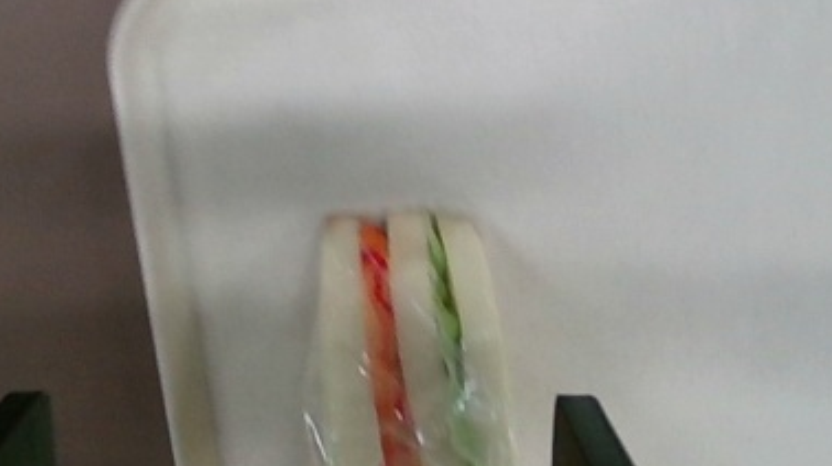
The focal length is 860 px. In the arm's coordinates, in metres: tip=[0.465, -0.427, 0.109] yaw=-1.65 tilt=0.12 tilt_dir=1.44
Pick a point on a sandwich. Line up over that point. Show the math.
Sandwich: at (412, 462)
Where the gripper would land: (370, 256)
Offset right in the picture: about 0.015 m
Offset up in the picture: about -0.051 m
Picture right, in the arm's axes = (cos(yaw), sin(yaw)) = (cos(-1.65), sin(-1.65)) = (-0.079, -0.997)
Picture up, in the arm's axes = (-sin(yaw), cos(yaw)) = (0.997, -0.079)
Move = offset right * picture right + offset up * picture up = 0.015 * (-0.079, -0.997) + (-0.051) * (0.997, -0.079) = (-0.052, -0.011) m
Target = tip + move = (0.465, -0.427) + (-0.052, -0.011) = (0.413, -0.438) m
Distance to move = sqrt((-0.052)^2 + (-0.011)^2) = 0.053 m
Lined up before moving (within 0.02 m)? 0.053 >= 0.02, so no
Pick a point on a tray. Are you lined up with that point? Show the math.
Tray: at (808, 121)
Where the gripper would land: (370, 256)
Offset right in the picture: about 0.128 m
Offset up in the picture: about 0.039 m
Picture right, in the arm's axes = (cos(yaw), sin(yaw)) = (cos(-1.65), sin(-1.65)) = (-0.079, -0.997)
Picture up, in the arm's axes = (-sin(yaw), cos(yaw)) = (0.997, -0.079)
Move = offset right * picture right + offset up * picture up = 0.128 * (-0.079, -0.997) + 0.039 * (0.997, -0.079) = (0.029, -0.131) m
Target = tip + move = (0.465, -0.427) + (0.029, -0.131) = (0.494, -0.558) m
Distance to move = sqrt(0.029^2 + (-0.131)^2) = 0.134 m
Lined up (within 0.02 m)? 0.134 >= 0.02, so no
